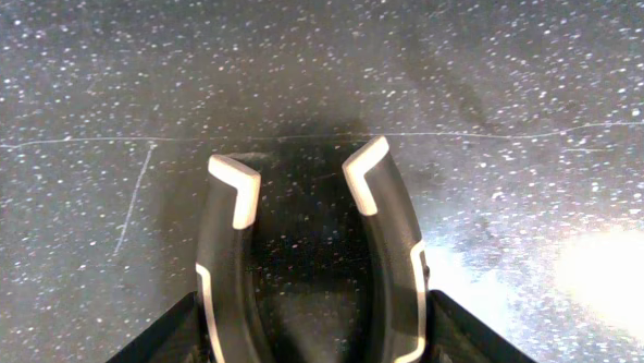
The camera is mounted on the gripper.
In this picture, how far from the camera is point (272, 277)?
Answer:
9.7 cm
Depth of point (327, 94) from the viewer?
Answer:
9.5 cm
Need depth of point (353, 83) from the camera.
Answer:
9.5 cm
